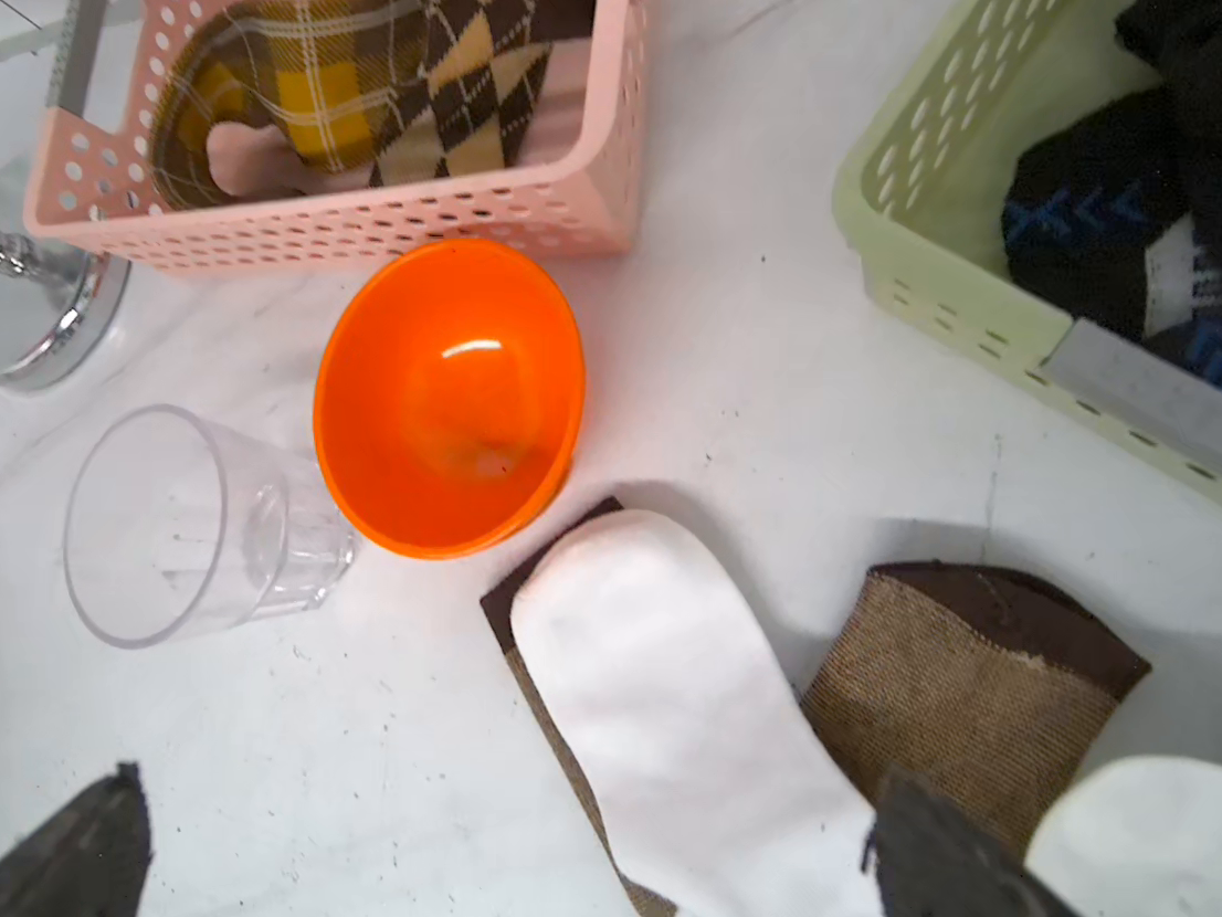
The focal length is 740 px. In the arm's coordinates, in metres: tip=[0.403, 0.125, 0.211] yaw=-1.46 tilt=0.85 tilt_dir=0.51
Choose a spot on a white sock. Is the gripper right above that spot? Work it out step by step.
White sock: at (673, 687)
Spot straight below the gripper: (724, 717)
Gap right in the picture: about -0.018 m
Gap up in the picture: about 0.008 m
Picture right, in the arm's axes = (cos(yaw), sin(yaw)) = (cos(-1.46), sin(-1.46)) = (0.111, -0.994)
Picture up, in the arm's axes = (-sin(yaw), cos(yaw)) = (0.994, 0.111)
Move = gap right * picture right + gap up * picture up = -0.018 * (0.111, -0.994) + 0.008 * (0.994, 0.111) = (0.006, 0.019) m
Target = tip + move = (0.403, 0.125) + (0.006, 0.019) = (0.409, 0.144) m
Distance to move = sqrt(0.006^2 + 0.019^2) = 0.01992 m
Lined up (within 0.02 m)? 0.01992 < 0.02, so yes
